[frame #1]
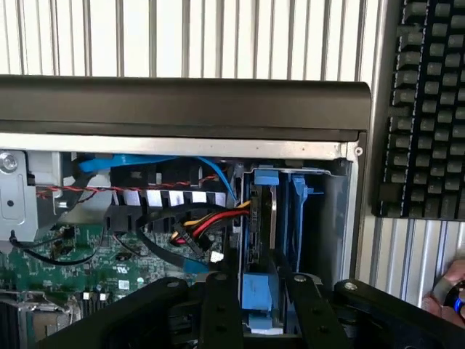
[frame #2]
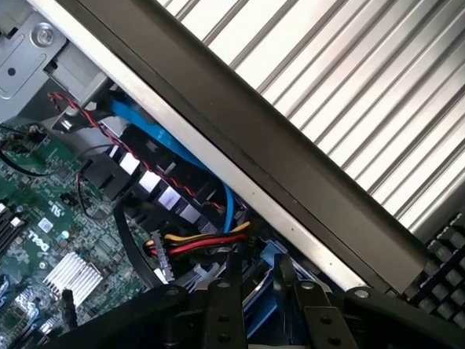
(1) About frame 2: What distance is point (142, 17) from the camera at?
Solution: Around 0.164 meters
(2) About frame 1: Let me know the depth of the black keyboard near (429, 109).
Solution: Around 0.299 meters
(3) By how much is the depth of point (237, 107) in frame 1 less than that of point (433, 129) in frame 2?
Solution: 0.165 meters
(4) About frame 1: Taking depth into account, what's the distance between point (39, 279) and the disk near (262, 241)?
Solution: Around 0.323 meters
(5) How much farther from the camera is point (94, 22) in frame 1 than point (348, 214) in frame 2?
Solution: 0.178 meters
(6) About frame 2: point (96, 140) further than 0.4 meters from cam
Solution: No
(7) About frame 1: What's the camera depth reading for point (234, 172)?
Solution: Around 0.243 meters
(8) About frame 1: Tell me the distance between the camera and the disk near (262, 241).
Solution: Around 0.204 meters
